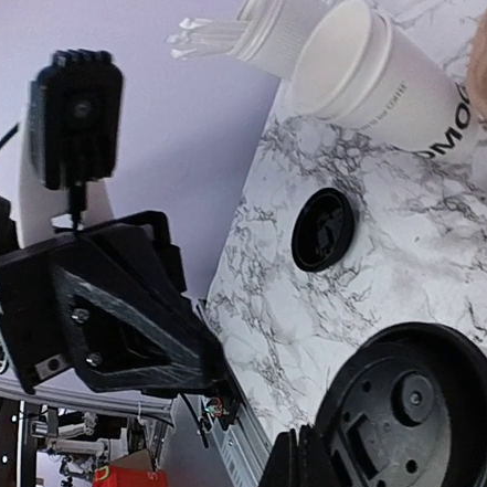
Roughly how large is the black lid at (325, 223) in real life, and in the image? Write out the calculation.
Physical size: about 8.6 cm
Endpoints: (310, 270), (337, 189)
Size in the image = sqrt((337 - 310)^2 + (270 - 189)^2) = 85 px
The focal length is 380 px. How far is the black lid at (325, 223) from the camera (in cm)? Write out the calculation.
Distance from the camera = focal length * physical size / size in the image = 380 * 8.6 / 85 = 38.4 cm
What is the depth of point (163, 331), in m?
0.115
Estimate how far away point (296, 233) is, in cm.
42.4
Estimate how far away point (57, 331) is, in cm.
14.4
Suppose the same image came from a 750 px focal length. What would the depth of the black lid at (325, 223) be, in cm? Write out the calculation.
Distance from the camera = focal length * physical size / size in the image = 750 * 8.6 / 85 = 75.9 cm
